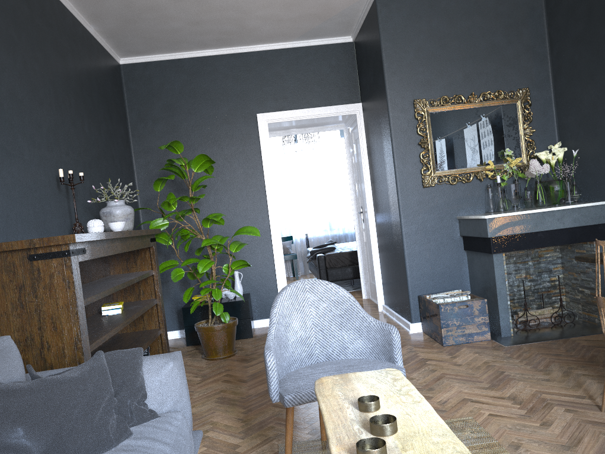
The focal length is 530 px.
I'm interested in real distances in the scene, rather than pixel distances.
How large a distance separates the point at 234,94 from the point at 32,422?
4.53 metres

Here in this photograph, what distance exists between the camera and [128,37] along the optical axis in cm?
497

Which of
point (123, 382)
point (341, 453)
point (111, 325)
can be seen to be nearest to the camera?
point (341, 453)

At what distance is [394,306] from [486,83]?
2249 millimetres

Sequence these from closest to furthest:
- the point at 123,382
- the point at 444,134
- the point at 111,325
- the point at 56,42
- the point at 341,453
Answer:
the point at 341,453
the point at 123,382
the point at 111,325
the point at 56,42
the point at 444,134

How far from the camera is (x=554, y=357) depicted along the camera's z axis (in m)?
3.50

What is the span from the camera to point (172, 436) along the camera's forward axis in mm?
1929

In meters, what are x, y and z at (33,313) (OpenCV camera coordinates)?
(-1.24, 0.40, 2.41)

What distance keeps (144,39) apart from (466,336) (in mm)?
3981

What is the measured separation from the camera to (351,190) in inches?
263

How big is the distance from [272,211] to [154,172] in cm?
131

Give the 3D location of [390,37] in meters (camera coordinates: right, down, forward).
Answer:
(0.76, -1.65, 4.60)

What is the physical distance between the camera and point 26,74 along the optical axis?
3.20 m

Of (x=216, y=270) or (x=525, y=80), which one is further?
(x=216, y=270)

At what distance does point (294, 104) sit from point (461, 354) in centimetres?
318

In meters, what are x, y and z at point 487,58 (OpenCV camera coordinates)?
(1.63, -1.48, 4.65)

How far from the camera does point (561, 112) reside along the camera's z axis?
181 inches

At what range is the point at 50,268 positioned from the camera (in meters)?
2.41

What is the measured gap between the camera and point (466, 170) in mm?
4619

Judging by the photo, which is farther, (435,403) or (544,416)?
(435,403)

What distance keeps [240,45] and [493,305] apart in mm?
3623

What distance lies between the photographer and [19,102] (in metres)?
3.06

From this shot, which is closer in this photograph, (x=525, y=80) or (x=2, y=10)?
(x=2, y=10)
